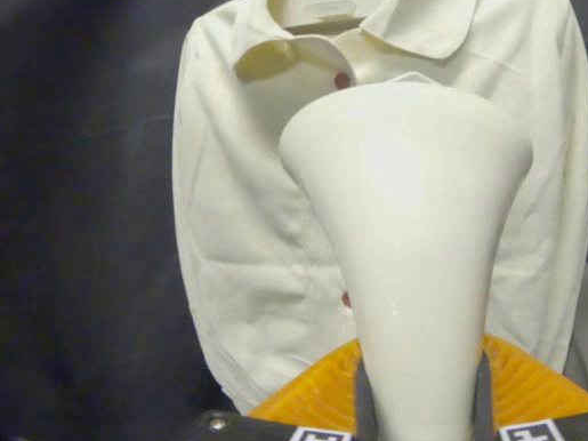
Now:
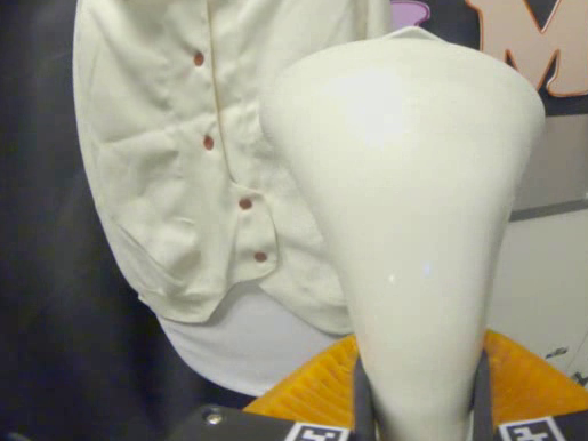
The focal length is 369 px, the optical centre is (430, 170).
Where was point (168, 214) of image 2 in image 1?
[280, 349]
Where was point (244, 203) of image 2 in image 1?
hidden
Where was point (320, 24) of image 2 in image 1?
[525, 176]
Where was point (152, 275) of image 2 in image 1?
[248, 394]
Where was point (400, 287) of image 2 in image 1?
moved
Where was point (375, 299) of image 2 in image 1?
moved
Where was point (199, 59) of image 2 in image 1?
hidden
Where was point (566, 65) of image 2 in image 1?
out of view
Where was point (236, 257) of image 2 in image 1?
hidden
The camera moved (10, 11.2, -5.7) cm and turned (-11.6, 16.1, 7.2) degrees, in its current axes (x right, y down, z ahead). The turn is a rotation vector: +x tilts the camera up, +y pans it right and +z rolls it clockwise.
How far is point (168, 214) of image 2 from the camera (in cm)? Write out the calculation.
Match in image 1: (280, 349)
Lens distortion: too large to triangulate
Depth by eye ≈ 34.7 cm
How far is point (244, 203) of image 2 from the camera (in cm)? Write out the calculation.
Match in image 1: hidden, so can't triangulate
Depth by eye ≈ 36.4 cm
